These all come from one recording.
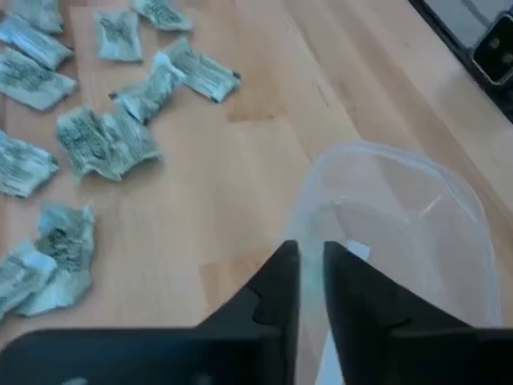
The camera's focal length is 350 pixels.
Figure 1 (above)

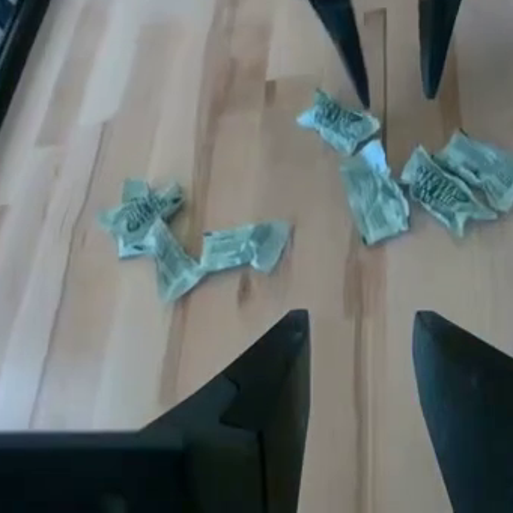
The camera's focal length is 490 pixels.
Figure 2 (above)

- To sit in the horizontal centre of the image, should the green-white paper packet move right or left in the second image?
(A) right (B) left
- (B)
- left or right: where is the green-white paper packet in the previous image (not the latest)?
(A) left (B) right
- (A)
